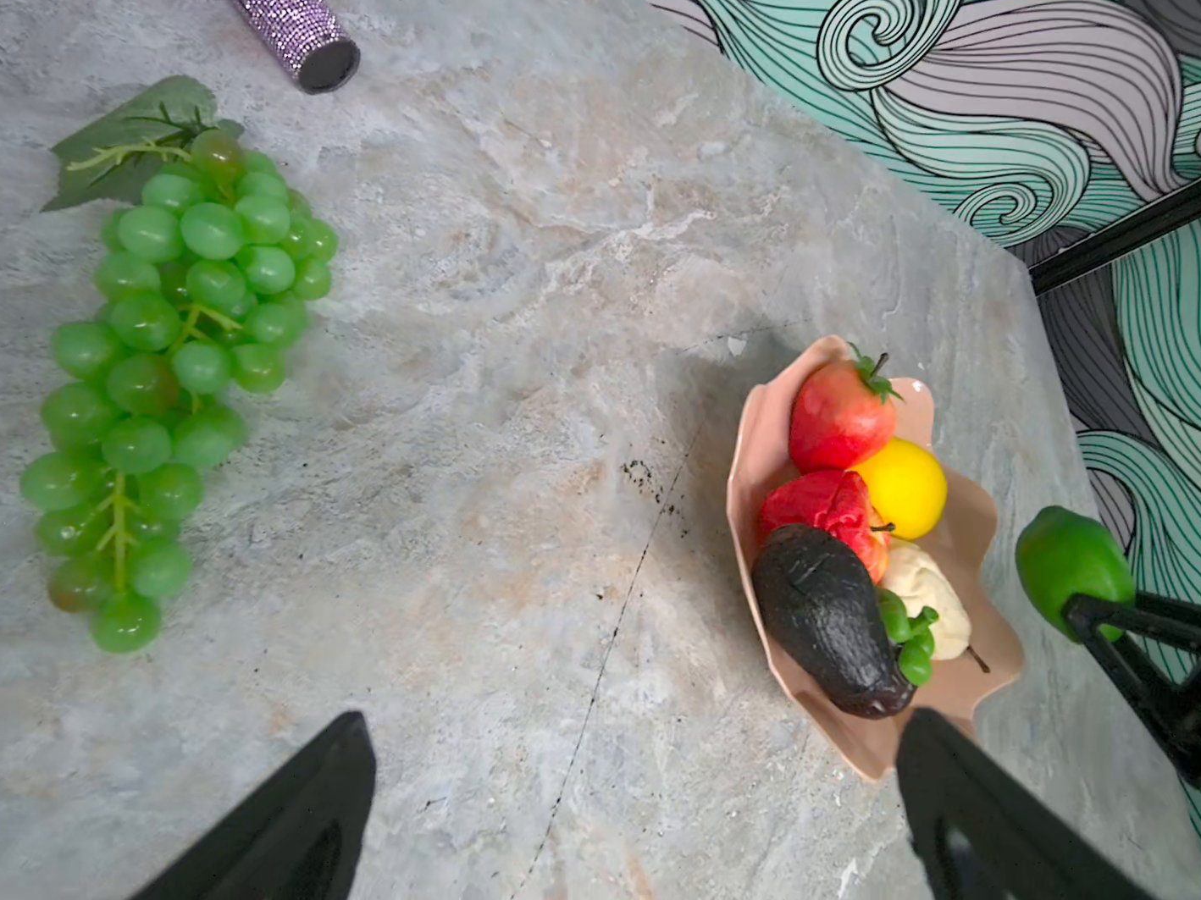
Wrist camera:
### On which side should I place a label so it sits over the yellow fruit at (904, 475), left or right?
right

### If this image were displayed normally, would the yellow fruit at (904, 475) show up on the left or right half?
right

